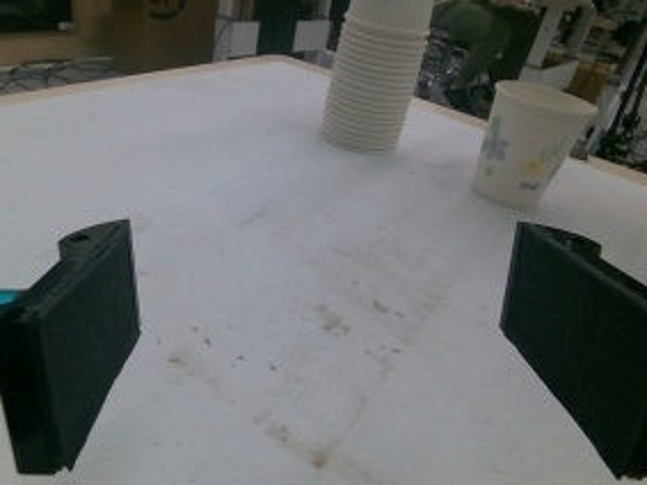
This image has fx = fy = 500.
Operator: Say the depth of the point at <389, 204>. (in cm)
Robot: 36.2
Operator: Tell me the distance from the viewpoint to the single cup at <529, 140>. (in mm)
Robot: 369
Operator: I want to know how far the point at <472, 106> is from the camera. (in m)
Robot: 2.970
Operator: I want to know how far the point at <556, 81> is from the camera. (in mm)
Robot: 2778
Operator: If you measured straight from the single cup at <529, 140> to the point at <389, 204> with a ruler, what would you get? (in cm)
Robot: 11.0
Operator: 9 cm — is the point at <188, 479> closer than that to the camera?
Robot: nope
